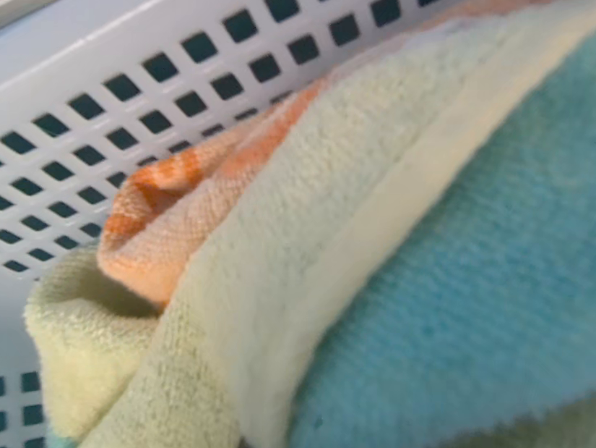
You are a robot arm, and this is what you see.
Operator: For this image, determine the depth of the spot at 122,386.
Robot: 11.3 centimetres
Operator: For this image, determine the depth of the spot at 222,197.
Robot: 11.3 centimetres
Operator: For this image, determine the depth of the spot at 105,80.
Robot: 10.7 centimetres
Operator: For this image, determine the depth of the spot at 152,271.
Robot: 11.6 centimetres
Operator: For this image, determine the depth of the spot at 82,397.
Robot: 11.5 centimetres
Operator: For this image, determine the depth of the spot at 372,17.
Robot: 11.1 centimetres
